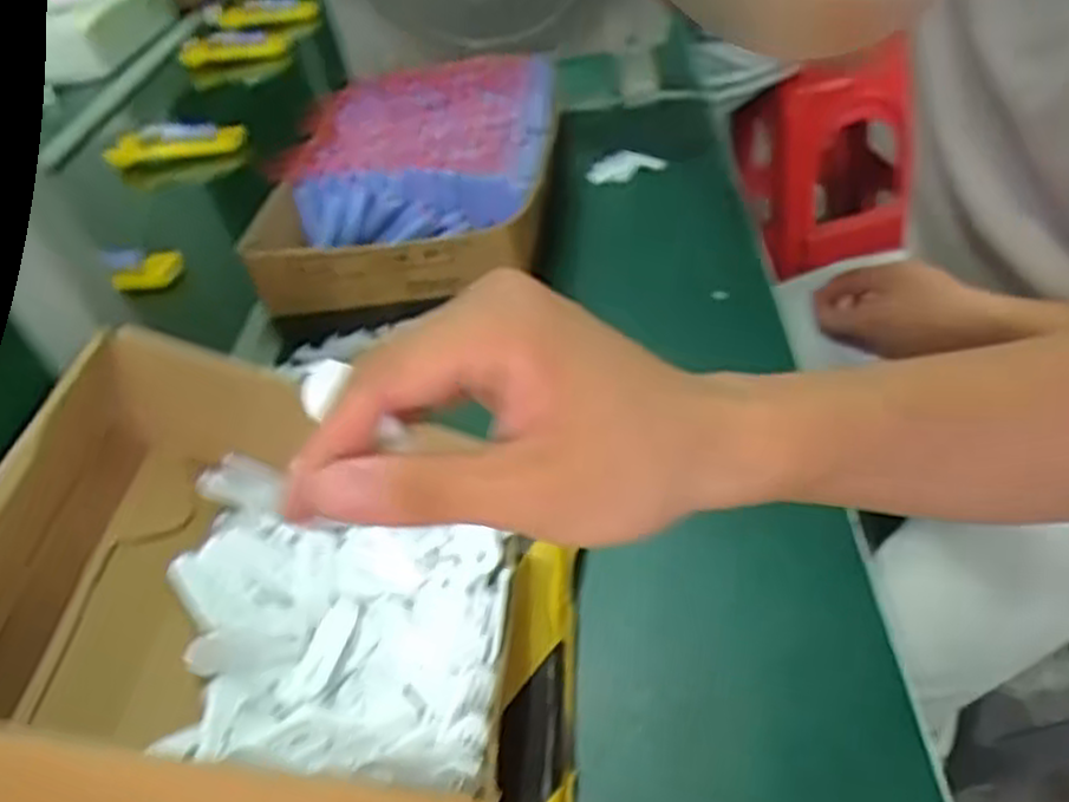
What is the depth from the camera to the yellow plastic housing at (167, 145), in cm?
110.3
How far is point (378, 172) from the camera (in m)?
0.771
